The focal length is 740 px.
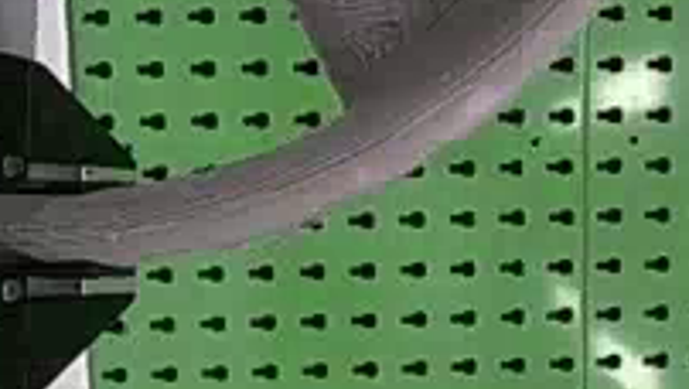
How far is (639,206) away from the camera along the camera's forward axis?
2.396ft

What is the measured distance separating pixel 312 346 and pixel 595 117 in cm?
37.2

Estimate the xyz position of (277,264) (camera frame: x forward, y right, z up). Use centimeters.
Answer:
(76.0, -6.5, -7.2)

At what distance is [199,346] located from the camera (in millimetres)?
769

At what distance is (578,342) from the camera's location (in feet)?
2.42

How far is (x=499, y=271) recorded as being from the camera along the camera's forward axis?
2.438ft

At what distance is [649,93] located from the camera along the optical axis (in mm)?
726

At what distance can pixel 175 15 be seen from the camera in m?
0.76

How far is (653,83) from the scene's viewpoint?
725 mm

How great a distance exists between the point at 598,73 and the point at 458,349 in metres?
0.32

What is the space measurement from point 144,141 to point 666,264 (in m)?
0.55

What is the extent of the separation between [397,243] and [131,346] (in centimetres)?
29.1

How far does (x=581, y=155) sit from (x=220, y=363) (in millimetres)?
427

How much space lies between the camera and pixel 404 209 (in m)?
0.75

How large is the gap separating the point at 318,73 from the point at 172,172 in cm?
17.7

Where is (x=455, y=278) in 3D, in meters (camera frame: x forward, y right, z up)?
(0.746, 0.115, -0.086)

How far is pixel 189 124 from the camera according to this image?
76.2 centimetres

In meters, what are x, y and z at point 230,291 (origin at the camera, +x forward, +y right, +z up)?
(0.765, -0.114, -0.100)
